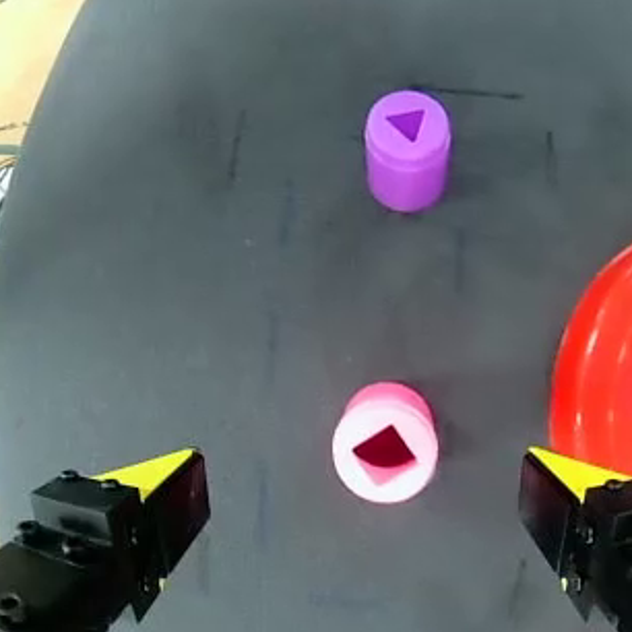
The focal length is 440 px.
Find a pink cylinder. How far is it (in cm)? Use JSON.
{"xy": [383, 443], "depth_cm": 13.7}
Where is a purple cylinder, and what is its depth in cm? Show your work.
Pixel: (409, 149)
Endpoints: (366, 150), (451, 150)
Apparent span = 451 - 366 = 85 px
Actual span ~ 3.1 cm
Distance = focal length * actual span / apparent span = 440 * 3.1 / 85 = 16.0 cm
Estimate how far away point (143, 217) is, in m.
0.212
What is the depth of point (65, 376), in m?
0.209
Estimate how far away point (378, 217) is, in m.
0.202
